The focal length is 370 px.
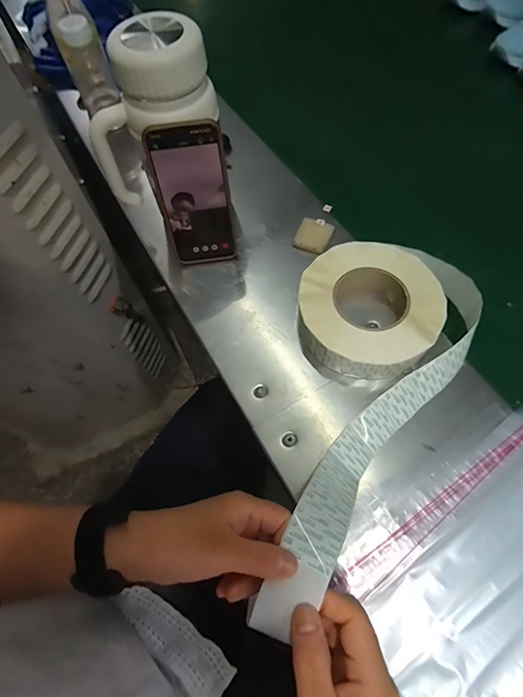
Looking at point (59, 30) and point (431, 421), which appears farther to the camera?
point (59, 30)

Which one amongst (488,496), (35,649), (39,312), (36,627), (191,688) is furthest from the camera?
(39,312)

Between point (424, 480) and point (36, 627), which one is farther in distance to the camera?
point (424, 480)

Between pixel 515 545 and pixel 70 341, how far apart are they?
70.8 centimetres

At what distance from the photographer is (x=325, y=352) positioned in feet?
1.267

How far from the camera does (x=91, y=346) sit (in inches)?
28.93

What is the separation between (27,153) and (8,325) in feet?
0.880

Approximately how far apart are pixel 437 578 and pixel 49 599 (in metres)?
0.318

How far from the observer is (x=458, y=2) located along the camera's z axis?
72.4cm

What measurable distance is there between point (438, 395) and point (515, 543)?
0.469 feet

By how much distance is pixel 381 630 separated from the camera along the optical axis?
0.971ft

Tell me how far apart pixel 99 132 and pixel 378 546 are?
471mm

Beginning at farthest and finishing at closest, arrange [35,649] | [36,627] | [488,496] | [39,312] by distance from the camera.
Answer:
[39,312] → [488,496] → [36,627] → [35,649]

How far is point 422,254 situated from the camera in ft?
1.411

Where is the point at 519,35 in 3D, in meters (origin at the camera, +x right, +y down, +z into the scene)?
(0.438, -0.532, 0.634)

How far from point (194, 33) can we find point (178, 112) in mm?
62

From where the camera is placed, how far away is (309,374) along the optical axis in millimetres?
409

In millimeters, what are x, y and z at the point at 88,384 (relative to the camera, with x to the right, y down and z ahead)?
(-387, 80, 833)

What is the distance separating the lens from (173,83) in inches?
13.27

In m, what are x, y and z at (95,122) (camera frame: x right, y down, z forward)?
(-0.163, -0.222, 0.366)

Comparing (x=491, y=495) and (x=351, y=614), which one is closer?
(x=351, y=614)

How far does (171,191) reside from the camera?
1.321 feet

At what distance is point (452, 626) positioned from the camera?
30.4 centimetres
